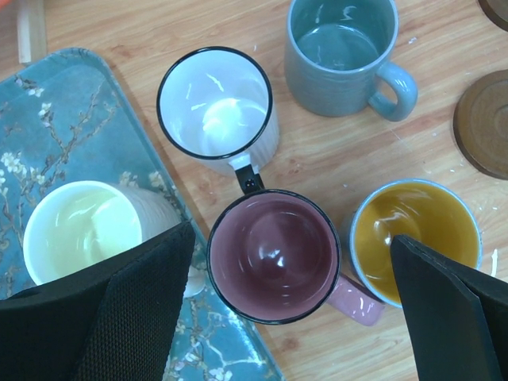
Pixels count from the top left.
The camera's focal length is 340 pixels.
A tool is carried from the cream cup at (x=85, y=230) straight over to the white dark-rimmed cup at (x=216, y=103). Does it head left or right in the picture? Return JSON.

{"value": "right"}

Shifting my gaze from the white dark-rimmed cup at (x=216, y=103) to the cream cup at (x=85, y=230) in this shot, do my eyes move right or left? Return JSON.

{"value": "left"}

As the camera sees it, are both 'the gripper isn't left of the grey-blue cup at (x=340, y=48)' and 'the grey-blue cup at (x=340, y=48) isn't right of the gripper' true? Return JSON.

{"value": "no"}

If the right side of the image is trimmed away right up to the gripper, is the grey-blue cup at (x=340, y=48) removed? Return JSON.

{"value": "yes"}

